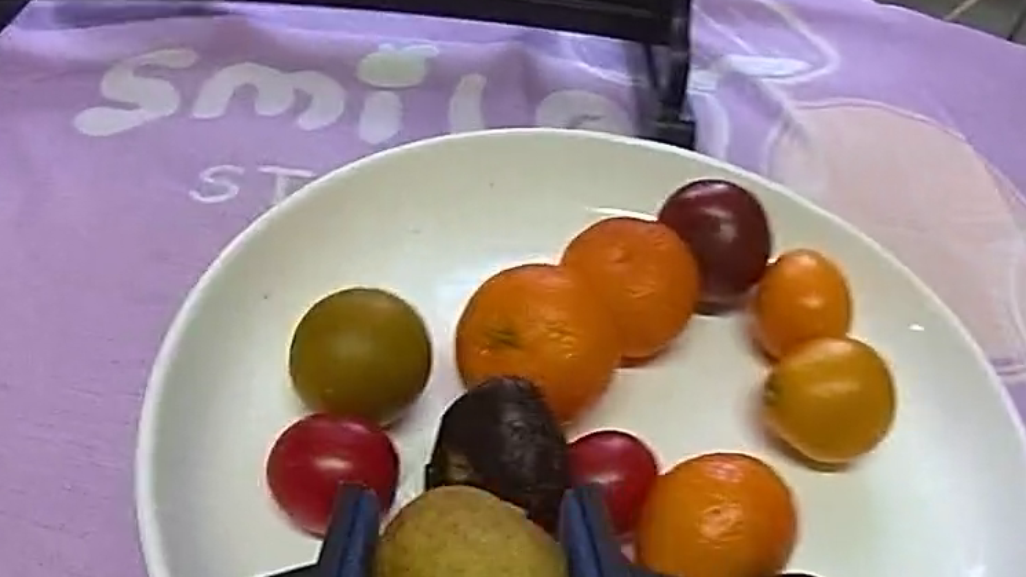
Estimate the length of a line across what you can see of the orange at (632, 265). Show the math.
True span ~ 4.2 cm
Edge pixels: (602, 219), (677, 334)
Span in the image = sqrt((677 - 602)**2 + (334 - 219)**2) = 137 px
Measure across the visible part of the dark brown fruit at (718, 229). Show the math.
True span ~ 4.1 cm
Edge pixels: (694, 181), (750, 291)
Span in the image = sqrt((750 - 694)**2 + (291 - 181)**2) = 123 px
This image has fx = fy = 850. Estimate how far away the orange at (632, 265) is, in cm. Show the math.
Depth = focal length * true span / span in the image = 850 * 4.2 / 137 = 26.1 cm
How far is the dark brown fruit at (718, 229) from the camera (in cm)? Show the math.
Depth = focal length * true span / span in the image = 850 * 4.1 / 123 = 28.3 cm
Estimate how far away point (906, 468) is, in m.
0.243
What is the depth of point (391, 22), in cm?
40.1
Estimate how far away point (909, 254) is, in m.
0.321
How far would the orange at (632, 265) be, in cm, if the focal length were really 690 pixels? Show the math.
Depth = focal length * true span / span in the image = 690 * 4.2 / 137 = 21.2 cm
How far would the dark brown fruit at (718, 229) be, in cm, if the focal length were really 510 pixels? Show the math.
Depth = focal length * true span / span in the image = 510 * 4.1 / 123 = 17.0 cm
